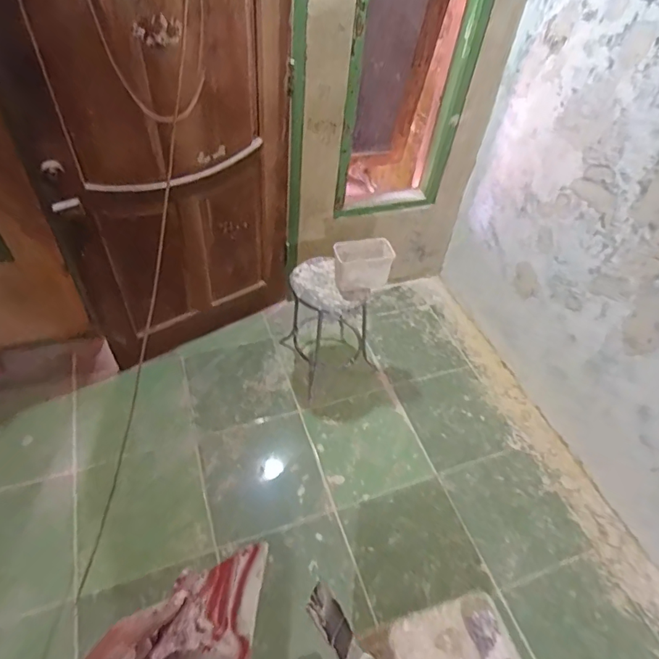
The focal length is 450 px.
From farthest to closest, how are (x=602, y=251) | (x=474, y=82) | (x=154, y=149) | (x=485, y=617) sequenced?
1. (x=474, y=82)
2. (x=602, y=251)
3. (x=154, y=149)
4. (x=485, y=617)

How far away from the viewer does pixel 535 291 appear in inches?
71.66

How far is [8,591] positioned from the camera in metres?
1.352

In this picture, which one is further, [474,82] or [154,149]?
[474,82]

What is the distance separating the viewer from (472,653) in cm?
106.0

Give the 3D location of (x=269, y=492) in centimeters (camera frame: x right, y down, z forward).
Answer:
(-22.0, 59.5, 166.3)

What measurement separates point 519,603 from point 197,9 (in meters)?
1.950

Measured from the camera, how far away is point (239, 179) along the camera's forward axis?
1.575 m

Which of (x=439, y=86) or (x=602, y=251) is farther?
(x=439, y=86)

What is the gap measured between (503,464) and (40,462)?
172.4 centimetres

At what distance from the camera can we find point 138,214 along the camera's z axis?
1.462m

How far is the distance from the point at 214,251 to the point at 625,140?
4.597 feet

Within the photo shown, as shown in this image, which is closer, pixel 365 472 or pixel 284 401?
pixel 365 472

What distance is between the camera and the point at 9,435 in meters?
1.642

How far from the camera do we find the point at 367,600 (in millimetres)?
1419

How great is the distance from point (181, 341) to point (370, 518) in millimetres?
1091

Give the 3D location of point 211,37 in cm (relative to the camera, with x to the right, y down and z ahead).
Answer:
(-31.3, -77.2, 120.4)

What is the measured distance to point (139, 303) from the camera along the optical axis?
1750 mm

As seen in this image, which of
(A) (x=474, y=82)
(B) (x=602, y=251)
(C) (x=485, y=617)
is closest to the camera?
(C) (x=485, y=617)

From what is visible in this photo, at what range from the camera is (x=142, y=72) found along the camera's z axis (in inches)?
45.57

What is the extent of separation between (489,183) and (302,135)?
823 mm

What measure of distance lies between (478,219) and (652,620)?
1.583 metres

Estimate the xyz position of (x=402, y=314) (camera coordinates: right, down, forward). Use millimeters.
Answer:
(364, -76, 2279)
